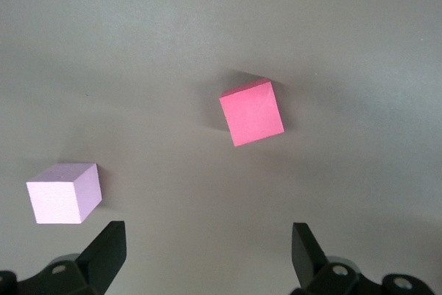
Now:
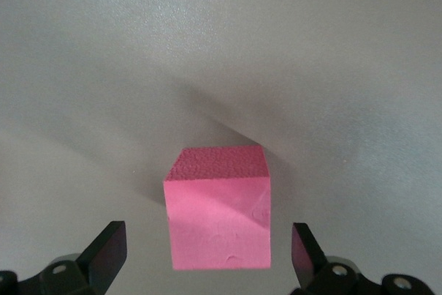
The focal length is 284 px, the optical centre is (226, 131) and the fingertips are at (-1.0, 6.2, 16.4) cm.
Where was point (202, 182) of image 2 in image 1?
[238, 94]
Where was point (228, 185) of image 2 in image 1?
[251, 92]
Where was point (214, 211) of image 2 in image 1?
[248, 108]
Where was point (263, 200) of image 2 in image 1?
[270, 95]
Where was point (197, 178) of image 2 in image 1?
[235, 92]
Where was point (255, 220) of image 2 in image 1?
[269, 107]
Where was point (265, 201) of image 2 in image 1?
[271, 95]
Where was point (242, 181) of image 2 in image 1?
[257, 87]
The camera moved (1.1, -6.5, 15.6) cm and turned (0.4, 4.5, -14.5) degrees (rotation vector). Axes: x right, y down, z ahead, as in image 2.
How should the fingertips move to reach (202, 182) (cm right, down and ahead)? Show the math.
In image 1: (238, 94)
Lens distortion: small
With the camera's turn undone = (238, 94) rotated by (-0.4, -4.5, 14.5) degrees = (225, 97)
Disparity in y = 97 - 182 = -85 px
Pixels from centre = 97 - 131 = -34 px
Depth = (focal length * move down - pixels from centre * move ahead) / disparity = (284 * (-6.5) - (-34) * 15.6) / (-85) = (-1846 - (-530.4)) / (-85) = -1315.6 / (-85) = 15.5 cm
Right of the camera = (x - centre x) * depth / focal length = (202 - 226) * 15.5 / 284 = -1.3 cm
Down from the camera = (y - centre y) * depth / focal length = (182 - 131) * 15.5 / 284 = 2.8 cm
From the fingertips = (right, down, depth) - fingertips = (-1.3, 2.8, 15.5) - (-1.0, 6.2, 16.4) = (-0.3, -3.4, -0.9) cm
Between the fingers? no
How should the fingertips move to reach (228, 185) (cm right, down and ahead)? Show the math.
In image 1: (251, 92)
Lens distortion: small
With the camera's turn undone = (251, 92) rotated by (-0.4, -4.5, 14.5) degrees = (238, 99)
Disparity in y = 99 - 185 = -86 px
Pixels from centre = 99 - 131 = -32 px
Depth = (focal length * move down - pixels from centre * move ahead) / disparity = (284 * (-6.5) - (-32) * 15.6) / (-86) = (-1846 - (-499.2)) / (-86) = -1346.8 / (-86) = 15.7 cm
Right of the camera = (x - centre x) * depth / focal length = (228 - 226) * 15.7 / 284 = 0.1 cm
Down from the camera = (y - centre y) * depth / focal length = (185 - 131) * 15.7 / 284 = 3.0 cm
From the fingertips = (right, down, depth) - fingertips = (0.1, 3.0, 15.7) - (-1.0, 6.2, 16.4) = (1.1, -3.2, -0.7) cm
Between the fingers? no
